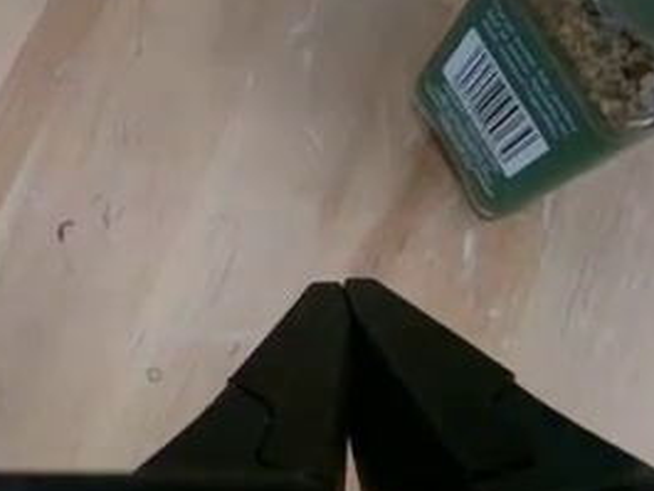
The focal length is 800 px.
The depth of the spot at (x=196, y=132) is 20.3 centimeters.
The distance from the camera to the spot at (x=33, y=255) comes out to 19.2 centimeters.
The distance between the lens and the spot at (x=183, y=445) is 6.5 centimeters.
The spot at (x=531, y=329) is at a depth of 20.6 centimeters.
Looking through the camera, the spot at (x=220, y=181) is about 20.2 centimeters away.
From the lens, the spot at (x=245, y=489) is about 3.6 centimeters away.
